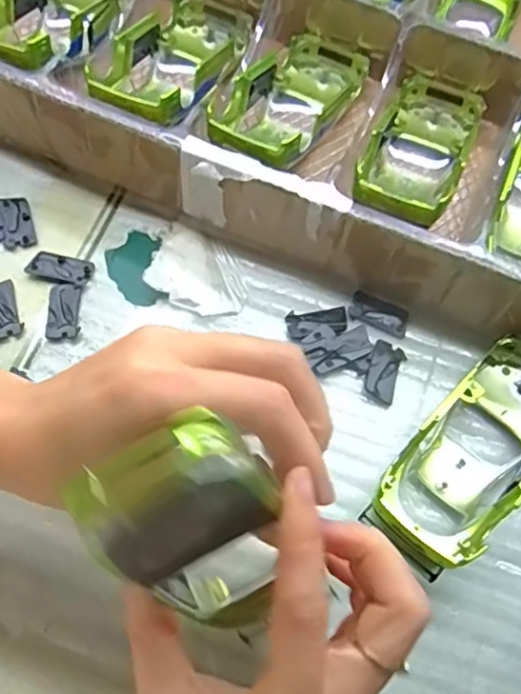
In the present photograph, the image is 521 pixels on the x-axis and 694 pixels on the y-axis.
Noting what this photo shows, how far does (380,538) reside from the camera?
192 millimetres

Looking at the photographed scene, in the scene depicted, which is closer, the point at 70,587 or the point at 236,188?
the point at 70,587

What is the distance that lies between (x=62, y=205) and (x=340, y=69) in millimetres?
199

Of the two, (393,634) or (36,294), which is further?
(36,294)

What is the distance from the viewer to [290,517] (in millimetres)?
171

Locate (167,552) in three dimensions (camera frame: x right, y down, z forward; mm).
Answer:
(-26, 57, 161)

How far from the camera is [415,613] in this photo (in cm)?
18.2

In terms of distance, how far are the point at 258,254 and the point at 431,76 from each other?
6.48 inches

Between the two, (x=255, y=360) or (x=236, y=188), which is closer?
(x=255, y=360)

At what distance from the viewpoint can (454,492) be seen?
29.3 centimetres

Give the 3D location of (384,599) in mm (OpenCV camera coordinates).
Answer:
(39, 80, 184)

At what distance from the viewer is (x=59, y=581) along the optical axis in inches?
10.25

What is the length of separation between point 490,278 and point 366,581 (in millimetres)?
179

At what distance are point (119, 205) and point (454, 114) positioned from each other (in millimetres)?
216

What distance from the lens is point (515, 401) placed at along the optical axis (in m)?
0.320

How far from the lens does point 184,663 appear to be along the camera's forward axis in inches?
7.11

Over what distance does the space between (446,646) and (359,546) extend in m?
0.116

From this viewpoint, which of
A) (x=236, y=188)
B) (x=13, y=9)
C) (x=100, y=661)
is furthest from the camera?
(x=13, y=9)

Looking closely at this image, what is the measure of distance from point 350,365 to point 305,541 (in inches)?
6.33

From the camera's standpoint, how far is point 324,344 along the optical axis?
322 millimetres

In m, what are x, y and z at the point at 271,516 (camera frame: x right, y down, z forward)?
(0.003, 0.050, 0.173)

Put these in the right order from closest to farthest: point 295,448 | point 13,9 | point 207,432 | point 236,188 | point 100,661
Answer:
point 207,432 → point 295,448 → point 100,661 → point 236,188 → point 13,9

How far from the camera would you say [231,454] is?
15.4cm
